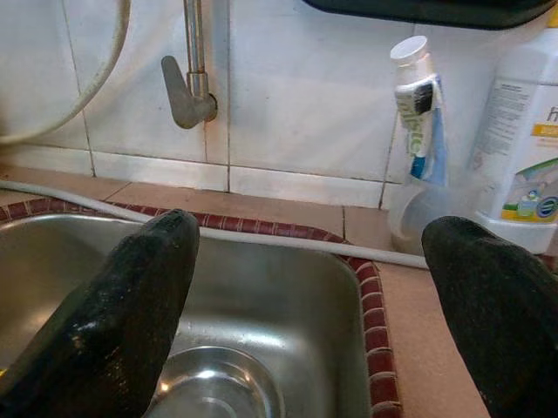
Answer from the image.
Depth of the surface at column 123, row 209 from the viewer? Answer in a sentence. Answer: Looking through the camera, the surface at column 123, row 209 is about 392mm away.
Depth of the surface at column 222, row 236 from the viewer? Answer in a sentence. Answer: Looking through the camera, the surface at column 222, row 236 is about 369mm away.
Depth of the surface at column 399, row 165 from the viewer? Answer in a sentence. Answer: Looking through the camera, the surface at column 399, row 165 is about 411mm away.
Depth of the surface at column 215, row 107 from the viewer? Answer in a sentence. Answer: Looking through the camera, the surface at column 215, row 107 is about 403mm away.
